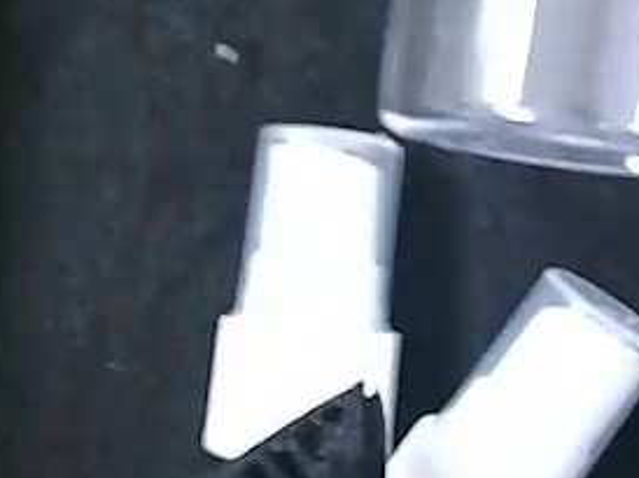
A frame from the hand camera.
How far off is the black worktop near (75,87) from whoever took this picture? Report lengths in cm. The distance between the lens and the black worktop near (75,87) is 16.7 cm.
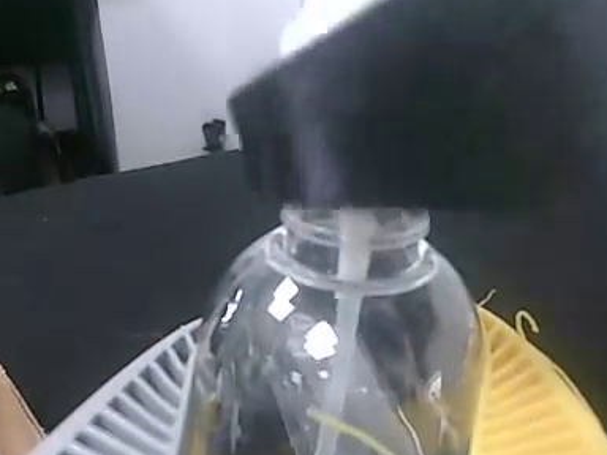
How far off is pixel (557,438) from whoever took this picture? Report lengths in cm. The distance between the lens and pixel (557,438) is 9.4 cm.
